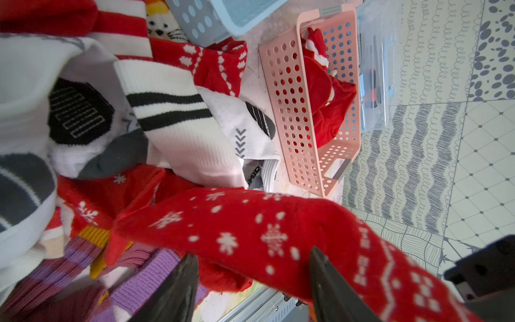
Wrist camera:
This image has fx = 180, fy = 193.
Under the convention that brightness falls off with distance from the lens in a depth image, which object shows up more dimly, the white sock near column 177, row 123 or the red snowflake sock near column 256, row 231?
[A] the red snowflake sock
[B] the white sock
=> B
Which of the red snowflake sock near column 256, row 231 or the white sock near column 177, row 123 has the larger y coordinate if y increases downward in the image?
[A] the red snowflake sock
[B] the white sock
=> A
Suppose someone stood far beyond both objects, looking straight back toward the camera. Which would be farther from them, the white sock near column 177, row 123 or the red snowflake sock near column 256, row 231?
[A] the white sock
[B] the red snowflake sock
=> B
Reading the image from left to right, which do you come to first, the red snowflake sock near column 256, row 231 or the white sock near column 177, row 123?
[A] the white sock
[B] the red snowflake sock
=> A
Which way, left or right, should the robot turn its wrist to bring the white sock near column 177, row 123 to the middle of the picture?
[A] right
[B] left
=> B
